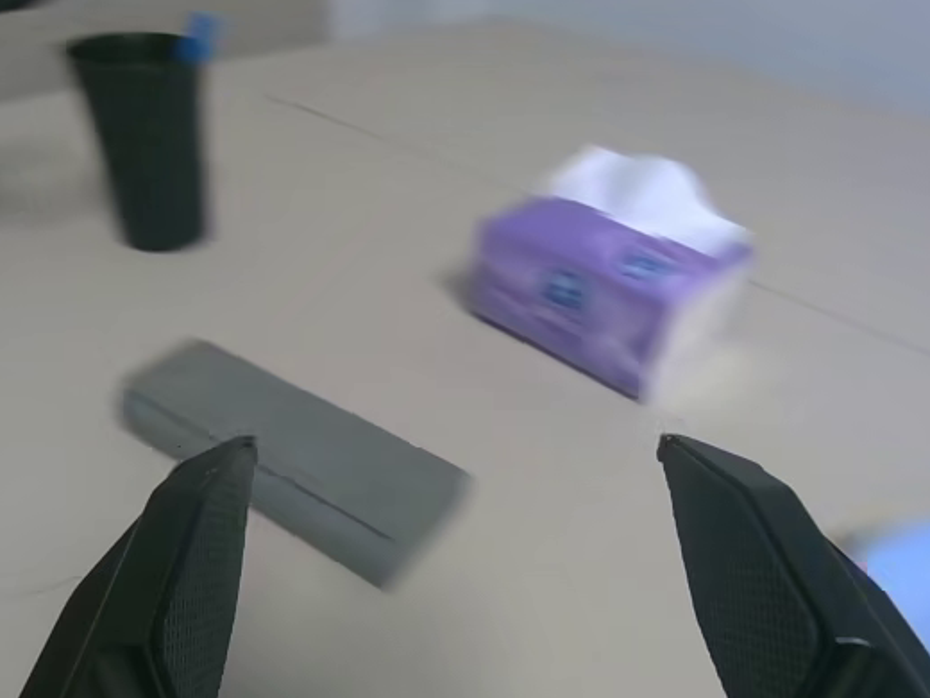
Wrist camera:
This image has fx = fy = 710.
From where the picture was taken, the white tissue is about sixteen inches away.
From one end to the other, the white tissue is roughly four inches.
